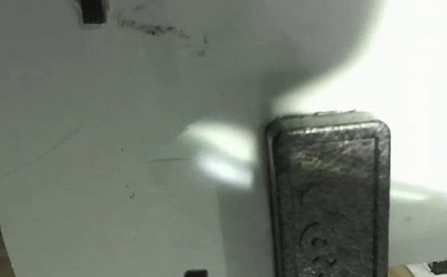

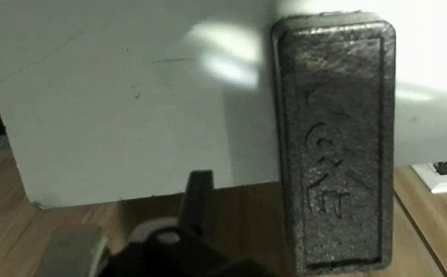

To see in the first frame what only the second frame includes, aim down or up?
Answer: down
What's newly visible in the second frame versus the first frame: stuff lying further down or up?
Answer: down
